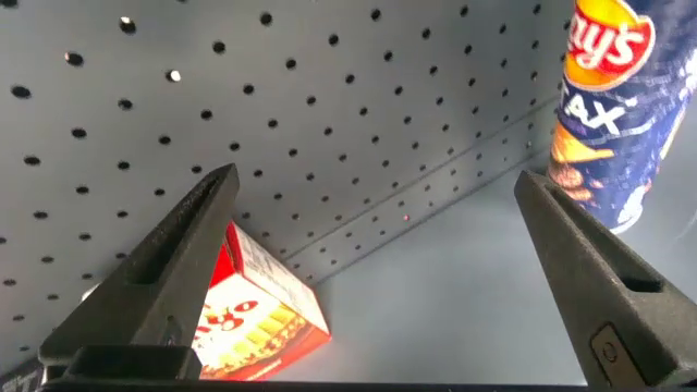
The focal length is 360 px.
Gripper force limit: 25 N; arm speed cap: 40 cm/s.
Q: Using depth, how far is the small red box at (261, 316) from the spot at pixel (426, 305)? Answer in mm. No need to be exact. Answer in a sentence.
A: A string stretched from the small red box at (261, 316) to the spot at pixel (426, 305) would measure 131mm.
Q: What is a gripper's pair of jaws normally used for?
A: Grasping and holding objects.
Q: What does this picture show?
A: A gripper's two dark jaws are open in front of a grey shelf with a perforated back panel, with a red and white box on the left and a blue Lay's canister on the right.
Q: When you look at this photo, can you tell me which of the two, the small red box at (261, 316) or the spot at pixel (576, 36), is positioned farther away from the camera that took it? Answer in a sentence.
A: Comparing the small red box at (261, 316) with the spot at pixel (576, 36), the object at greater depth is the small red box at (261, 316).
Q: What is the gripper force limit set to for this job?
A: The gripper force limit is set to 25 N.
